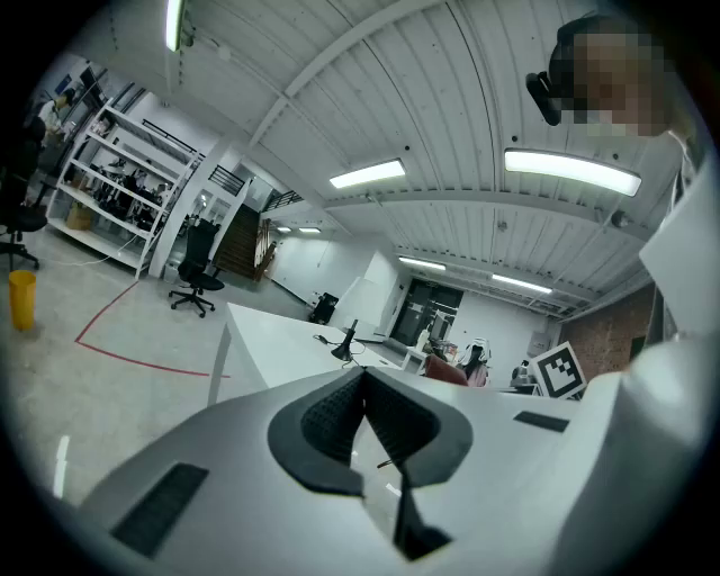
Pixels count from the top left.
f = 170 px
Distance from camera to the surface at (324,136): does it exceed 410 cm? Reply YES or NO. NO
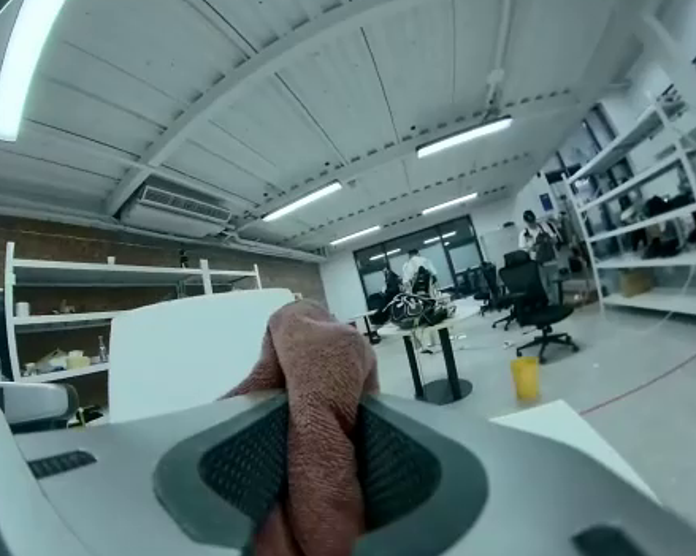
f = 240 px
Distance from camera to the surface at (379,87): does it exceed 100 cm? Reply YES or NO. YES
